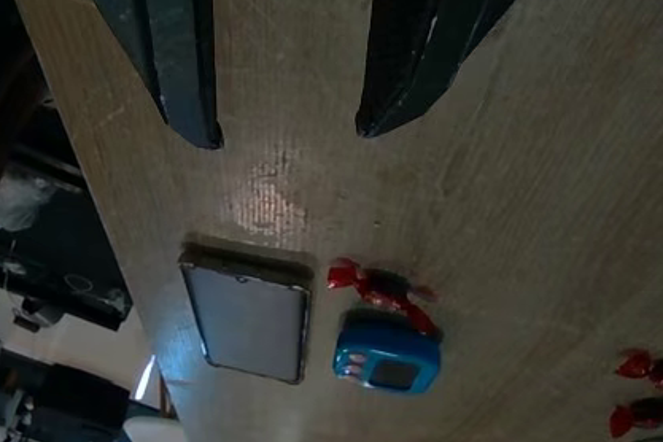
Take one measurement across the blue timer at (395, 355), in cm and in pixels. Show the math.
True size ≈ 5.6 cm
Endpoints: (338, 343), (439, 364)
Size in the image = √((439 − 338)² + (364 − 343)²) = 103 px
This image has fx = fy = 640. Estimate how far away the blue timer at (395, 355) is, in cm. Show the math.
Distance from the camera = focal length × true size ÷ size in the image = 640 × 5.6 ÷ 103 = 34.8 cm
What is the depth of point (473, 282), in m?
0.30
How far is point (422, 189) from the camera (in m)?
0.25
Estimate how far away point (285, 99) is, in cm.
22.9
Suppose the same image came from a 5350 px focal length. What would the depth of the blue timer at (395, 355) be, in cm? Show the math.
Distance from the camera = focal length × true size ÷ size in the image = 5350 × 5.6 ÷ 103 = 290.9 cm
